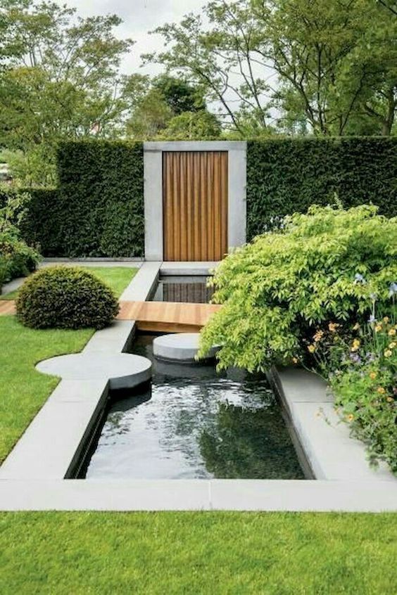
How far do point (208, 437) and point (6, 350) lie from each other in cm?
245

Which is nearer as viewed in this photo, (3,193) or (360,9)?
(3,193)

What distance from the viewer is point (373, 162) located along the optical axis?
527 inches

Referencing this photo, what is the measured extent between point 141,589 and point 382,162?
39.9ft

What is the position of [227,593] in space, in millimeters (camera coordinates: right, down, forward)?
(110, 1111, 2502)

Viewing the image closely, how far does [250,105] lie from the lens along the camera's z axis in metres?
21.2

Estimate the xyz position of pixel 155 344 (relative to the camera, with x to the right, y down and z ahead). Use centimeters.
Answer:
(-44, 48, 677)

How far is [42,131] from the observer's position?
19375mm

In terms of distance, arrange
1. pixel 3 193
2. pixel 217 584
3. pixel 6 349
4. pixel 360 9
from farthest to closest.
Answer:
pixel 360 9 > pixel 3 193 > pixel 6 349 > pixel 217 584

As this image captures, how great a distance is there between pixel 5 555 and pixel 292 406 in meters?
2.54

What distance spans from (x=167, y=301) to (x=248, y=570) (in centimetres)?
752

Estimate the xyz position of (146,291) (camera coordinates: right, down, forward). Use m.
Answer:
(-0.77, -0.09, 9.90)

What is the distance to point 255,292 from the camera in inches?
209

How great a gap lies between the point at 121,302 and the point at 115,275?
2827mm

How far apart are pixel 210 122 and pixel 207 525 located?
799 inches

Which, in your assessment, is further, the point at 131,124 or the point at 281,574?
the point at 131,124

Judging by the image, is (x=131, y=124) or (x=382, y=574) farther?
(x=131, y=124)

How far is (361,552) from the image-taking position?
2.78m

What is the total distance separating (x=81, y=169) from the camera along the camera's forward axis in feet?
45.2

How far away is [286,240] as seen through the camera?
5.65 meters

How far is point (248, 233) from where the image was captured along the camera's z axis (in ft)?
45.8

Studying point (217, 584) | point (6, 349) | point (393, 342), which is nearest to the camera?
point (217, 584)

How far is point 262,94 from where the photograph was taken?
20953 mm
